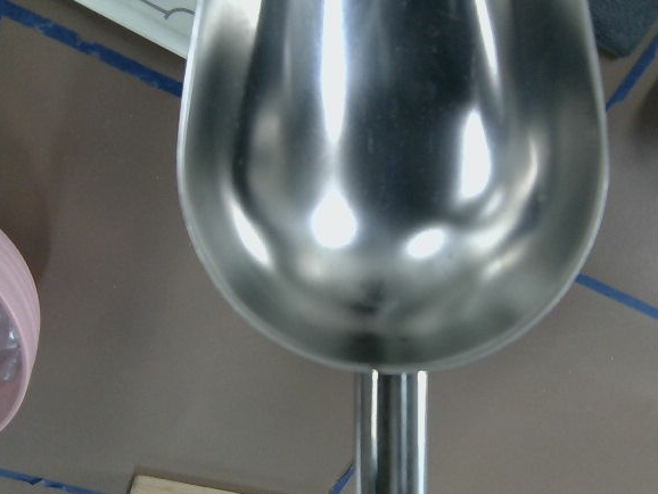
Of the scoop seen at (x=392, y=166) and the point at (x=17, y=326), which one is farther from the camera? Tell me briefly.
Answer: The point at (x=17, y=326).
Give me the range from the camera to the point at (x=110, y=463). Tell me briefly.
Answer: 49.6 centimetres.
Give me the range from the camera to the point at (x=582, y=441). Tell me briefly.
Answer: About 52.8 centimetres from the camera.
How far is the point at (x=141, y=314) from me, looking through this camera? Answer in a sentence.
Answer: I'd say 43.2 centimetres.
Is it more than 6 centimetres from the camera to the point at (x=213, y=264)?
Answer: Yep.
